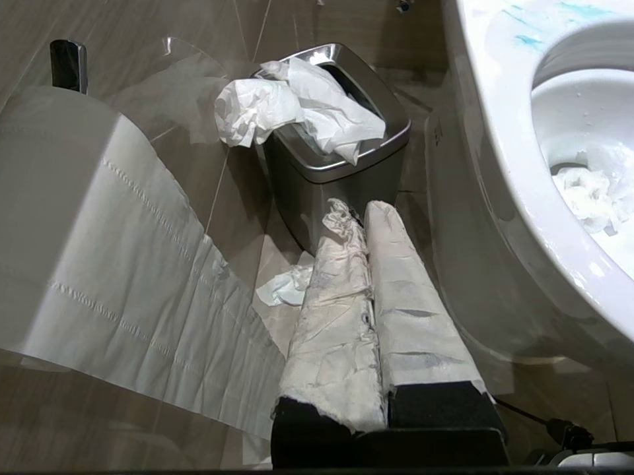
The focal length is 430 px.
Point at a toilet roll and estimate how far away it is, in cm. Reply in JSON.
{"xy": [66, 272], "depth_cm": 13.8}
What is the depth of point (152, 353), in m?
0.20
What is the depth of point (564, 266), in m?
0.33
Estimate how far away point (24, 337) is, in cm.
12.5
